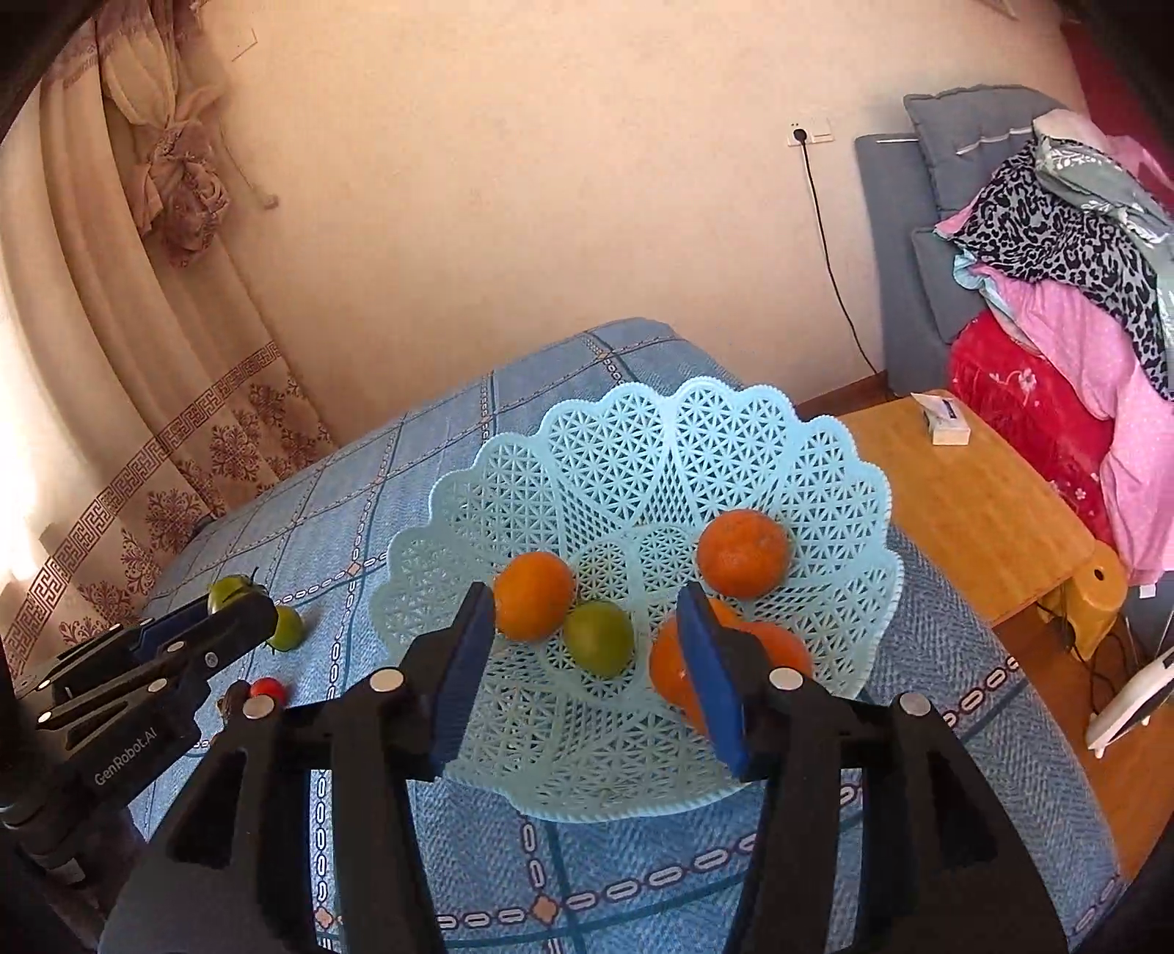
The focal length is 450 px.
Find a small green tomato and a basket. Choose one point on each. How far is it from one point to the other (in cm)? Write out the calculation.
Small green tomato: at (599, 636), depth ≈ 16.5 cm
Basket: at (638, 455), depth ≈ 25.2 cm
Difference in the image plane ≈ 7.8 cm
Depth difference = 25.2 − 16.5 = 8.7 cm
Total distance = √(difference in the image plane² + depth difference²) = √(7.8² + 8.7²) = 11.7 cm
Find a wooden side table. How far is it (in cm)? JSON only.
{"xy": [953, 499], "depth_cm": 62.0}
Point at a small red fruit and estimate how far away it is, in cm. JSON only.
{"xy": [268, 687], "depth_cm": 22.3}
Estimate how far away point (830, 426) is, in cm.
17.0
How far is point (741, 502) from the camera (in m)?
0.215
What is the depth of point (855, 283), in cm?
110.0
